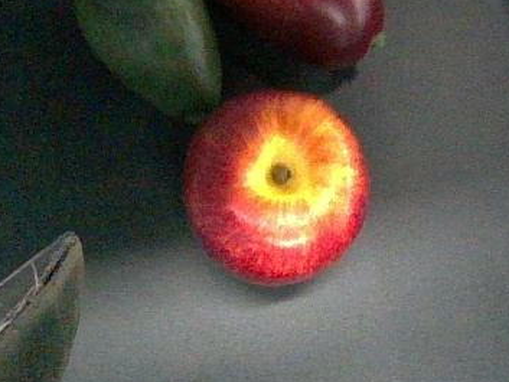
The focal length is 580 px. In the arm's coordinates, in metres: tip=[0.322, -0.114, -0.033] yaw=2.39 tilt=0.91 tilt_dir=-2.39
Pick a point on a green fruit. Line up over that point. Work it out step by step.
Green fruit: at (142, 13)
Where the gripper would land: (252, 322)
Error right in the picture ≈ -0.055 m
Error up in the picture ≈ 0.124 m
Picture right, in the arm's axes = (cos(yaw), sin(yaw)) = (cos(2.39), sin(2.39)) = (-0.731, 0.683)
Picture up, in the arm's axes = (-sin(yaw), cos(yaw)) = (-0.683, -0.731)
Move = error right * picture right + error up * picture up = -0.055 * (-0.731, 0.683) + 0.124 * (-0.683, -0.731) = (-0.044, -0.128) m
Target = tip + move = (0.322, -0.114) + (-0.044, -0.128) = (0.278, -0.242) m
Distance to move = sqrt((-0.044)^2 + (-0.128)^2) = 0.135 m
Lined up already (within 0.02 m)? 0.135 >= 0.02, so no
